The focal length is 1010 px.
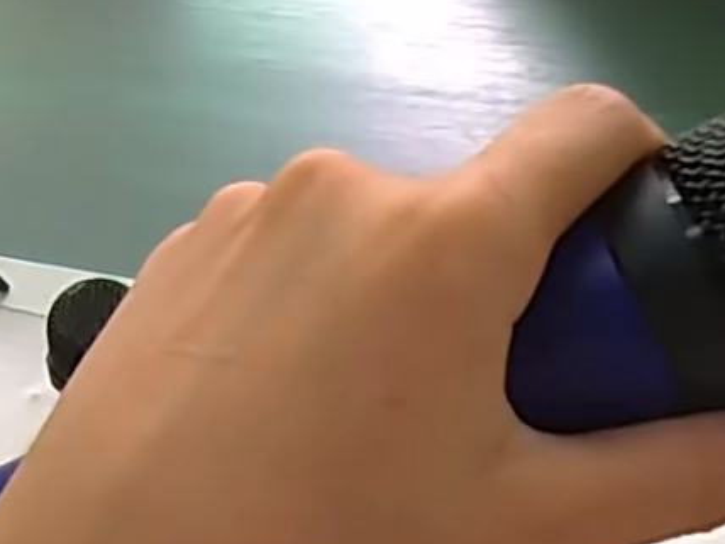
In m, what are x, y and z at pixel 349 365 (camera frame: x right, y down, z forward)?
(-0.002, 0.013, 0.142)

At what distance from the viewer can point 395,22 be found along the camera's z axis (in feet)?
2.117

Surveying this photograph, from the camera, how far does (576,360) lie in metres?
0.166

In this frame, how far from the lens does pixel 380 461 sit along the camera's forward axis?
0.461ft

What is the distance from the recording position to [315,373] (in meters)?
0.141

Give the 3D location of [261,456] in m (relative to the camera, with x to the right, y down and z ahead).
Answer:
(-0.014, 0.025, 0.138)

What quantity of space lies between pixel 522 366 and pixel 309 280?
0.129ft

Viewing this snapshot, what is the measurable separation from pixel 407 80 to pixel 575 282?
0.493 meters

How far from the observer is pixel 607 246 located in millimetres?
166

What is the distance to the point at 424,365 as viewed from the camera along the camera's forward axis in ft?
0.472

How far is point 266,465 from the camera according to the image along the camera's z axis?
5.40 inches

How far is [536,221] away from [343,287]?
3.2cm

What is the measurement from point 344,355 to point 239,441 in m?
0.019

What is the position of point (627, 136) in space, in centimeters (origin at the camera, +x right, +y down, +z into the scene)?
(4.2, -2.2, 17.1)

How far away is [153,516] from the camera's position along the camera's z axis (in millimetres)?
139

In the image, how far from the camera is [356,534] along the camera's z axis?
14.0 cm

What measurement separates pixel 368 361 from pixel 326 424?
1.1 centimetres

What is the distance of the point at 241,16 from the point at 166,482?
2.060 ft
